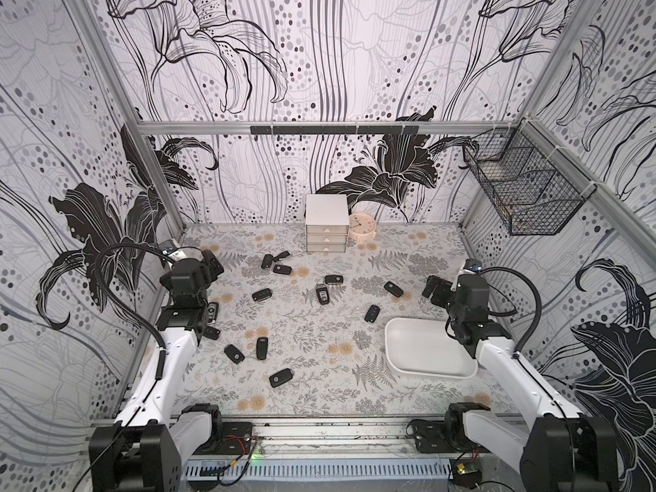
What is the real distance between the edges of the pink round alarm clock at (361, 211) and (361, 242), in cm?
13.9
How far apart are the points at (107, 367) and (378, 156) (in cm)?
106.3
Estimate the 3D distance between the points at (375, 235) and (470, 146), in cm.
43.8
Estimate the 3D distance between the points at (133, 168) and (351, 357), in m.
0.890
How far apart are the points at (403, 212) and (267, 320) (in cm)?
70.1
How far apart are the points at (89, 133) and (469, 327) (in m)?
1.002
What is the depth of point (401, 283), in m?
1.053
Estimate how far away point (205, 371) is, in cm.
86.9
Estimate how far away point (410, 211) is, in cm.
123.4
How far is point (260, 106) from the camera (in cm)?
90.4
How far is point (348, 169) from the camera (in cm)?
108.5
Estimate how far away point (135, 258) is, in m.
0.963
